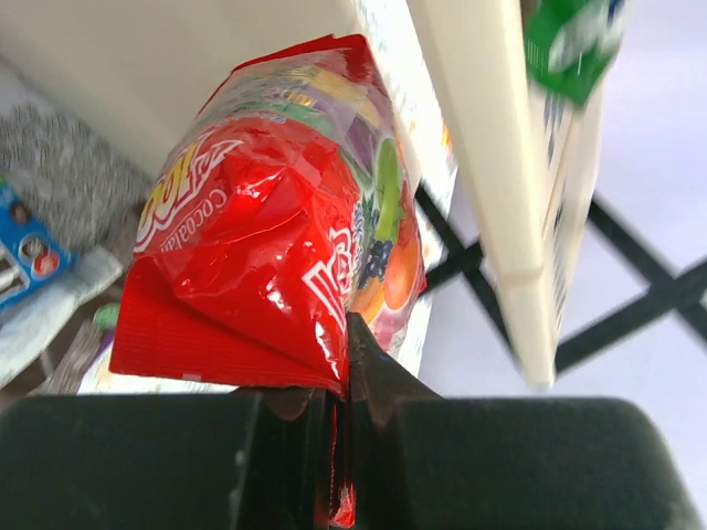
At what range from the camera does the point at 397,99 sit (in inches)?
21.42

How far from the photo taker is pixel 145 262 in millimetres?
93

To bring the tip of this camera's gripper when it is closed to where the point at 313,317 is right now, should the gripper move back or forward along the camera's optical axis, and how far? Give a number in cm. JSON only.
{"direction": "back", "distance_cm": 6.2}

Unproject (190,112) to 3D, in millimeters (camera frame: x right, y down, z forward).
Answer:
(-106, -108, 296)

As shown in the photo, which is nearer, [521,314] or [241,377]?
[241,377]

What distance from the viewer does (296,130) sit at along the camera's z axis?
10.8 cm

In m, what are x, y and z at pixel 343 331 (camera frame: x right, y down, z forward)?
(0.000, 0.014, 0.094)

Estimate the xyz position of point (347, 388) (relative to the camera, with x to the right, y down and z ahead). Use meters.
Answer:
(0.001, 0.024, 0.086)

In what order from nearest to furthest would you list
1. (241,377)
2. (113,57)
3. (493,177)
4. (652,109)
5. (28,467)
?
1. (28,467)
2. (241,377)
3. (493,177)
4. (113,57)
5. (652,109)

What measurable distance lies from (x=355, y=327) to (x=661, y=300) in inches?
15.61

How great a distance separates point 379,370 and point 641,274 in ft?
1.41

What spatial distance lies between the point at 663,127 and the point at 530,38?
731 mm

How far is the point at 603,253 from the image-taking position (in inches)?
27.20

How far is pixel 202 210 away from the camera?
0.09m

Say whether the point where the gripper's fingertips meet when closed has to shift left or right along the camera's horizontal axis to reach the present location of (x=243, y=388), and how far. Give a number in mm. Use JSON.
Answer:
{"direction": "left", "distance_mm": 19}

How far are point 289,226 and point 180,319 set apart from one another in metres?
0.03

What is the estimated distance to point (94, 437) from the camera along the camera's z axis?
3.2 centimetres

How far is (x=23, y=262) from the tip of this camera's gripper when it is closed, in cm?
16.4

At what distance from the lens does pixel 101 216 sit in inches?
10.06

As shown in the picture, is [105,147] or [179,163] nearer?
[179,163]

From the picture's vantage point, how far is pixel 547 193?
0.20 metres

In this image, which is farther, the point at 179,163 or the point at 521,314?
the point at 521,314

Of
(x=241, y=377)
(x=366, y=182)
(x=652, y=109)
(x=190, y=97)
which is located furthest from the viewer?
(x=652, y=109)

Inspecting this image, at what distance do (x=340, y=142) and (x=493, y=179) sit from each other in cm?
6.5

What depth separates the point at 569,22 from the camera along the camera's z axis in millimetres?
118

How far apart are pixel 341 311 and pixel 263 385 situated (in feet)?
0.08

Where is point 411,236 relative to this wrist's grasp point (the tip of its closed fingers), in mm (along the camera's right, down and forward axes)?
(28, -31, 22)
